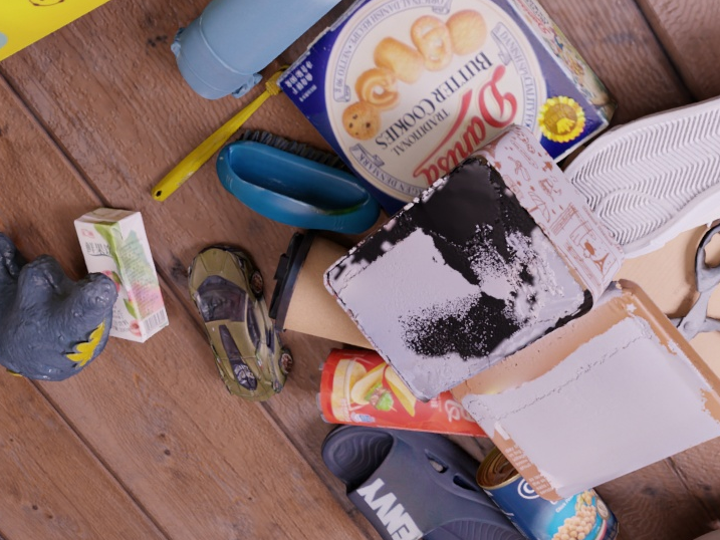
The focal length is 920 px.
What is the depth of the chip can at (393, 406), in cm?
79.7
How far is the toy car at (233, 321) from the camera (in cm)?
86.0
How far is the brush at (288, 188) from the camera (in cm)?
74.5
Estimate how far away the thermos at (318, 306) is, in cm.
77.5
